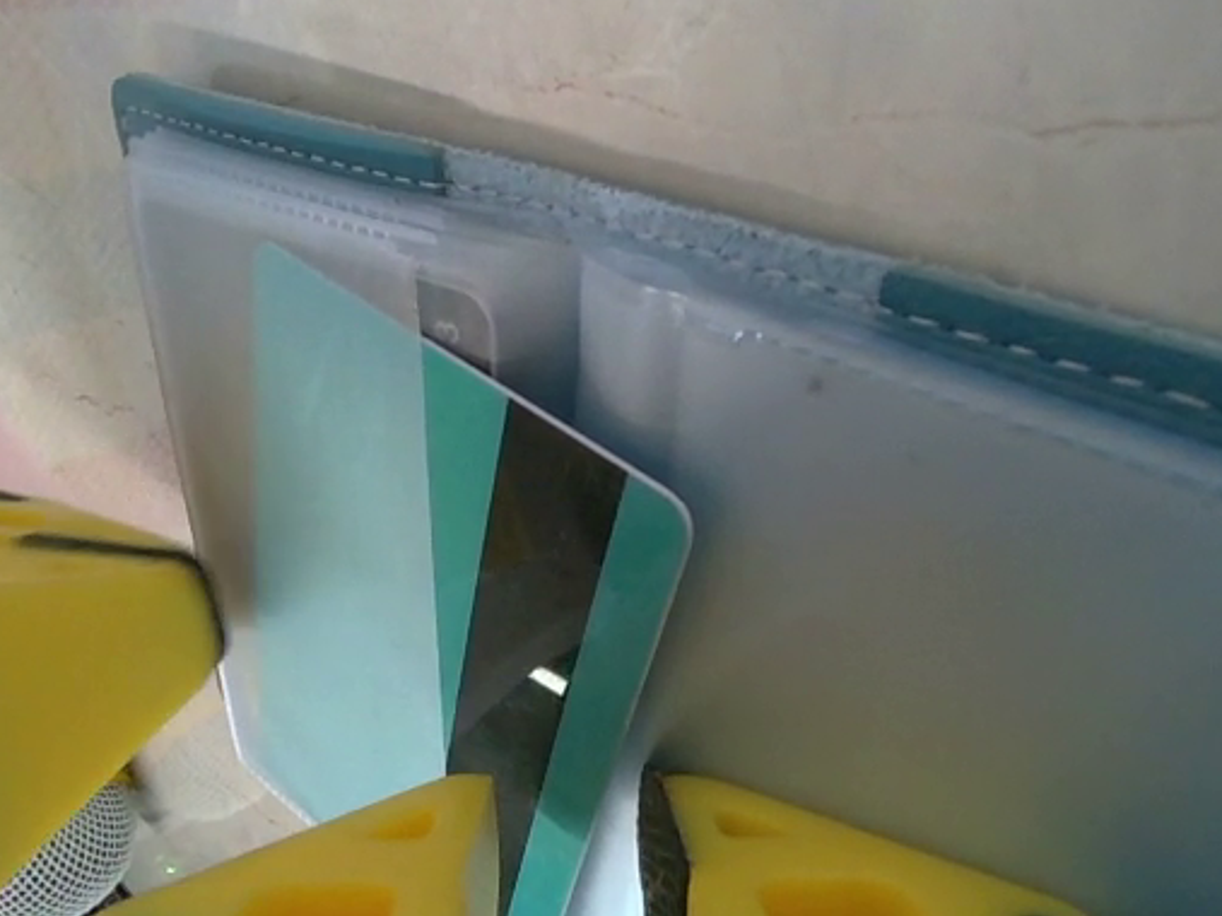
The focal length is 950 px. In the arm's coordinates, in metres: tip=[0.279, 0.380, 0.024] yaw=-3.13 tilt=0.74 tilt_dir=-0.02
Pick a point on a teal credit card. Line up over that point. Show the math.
Teal credit card: at (466, 570)
Where the gripper would land: (576, 821)
Error right in the image ≈ -0.013 m
Error up in the image ≈ 0.024 m
Image right, in the arm's axes = (cos(yaw), sin(yaw)) = (cos(-3.13), sin(-3.13)) = (-1.000, -0.012)
Image up, in the arm's axes = (-sin(yaw), cos(yaw)) = (0.012, -1.000)
Move = error right * image right + error up * image up = -0.013 * (-1.000, -0.012) + 0.024 * (0.012, -1.000) = (0.013, -0.024) m
Target = tip + move = (0.279, 0.380) + (0.013, -0.024) = (0.292, 0.356) m
Length of the move = sqrt(0.013^2 + (-0.024)^2) = 0.027 m
Lined up to begin with (within 0.02 m)? 0.027 >= 0.02, so no
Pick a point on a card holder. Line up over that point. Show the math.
Card holder: at (1008, 613)
Where the gripper would land: (576, 821)
Error right in the image ≈ 0.032 m
Error up in the image ≈ 0.036 m
Image right, in the arm's axes = (cos(yaw), sin(yaw)) = (cos(-3.13), sin(-3.13)) = (-1.000, -0.012)
Image up, in the arm's axes = (-sin(yaw), cos(yaw)) = (0.012, -1.000)
Move = error right * image right + error up * image up = 0.032 * (-1.000, -0.012) + 0.036 * (0.012, -1.000) = (-0.032, -0.036) m
Target = tip + move = (0.279, 0.380) + (-0.032, -0.036) = (0.247, 0.344) m
Length of the move = sqrt((-0.032)^2 + (-0.036)^2) = 0.048 m
Lined up to begin with (within 0.02 m)? 0.048 >= 0.02, so no
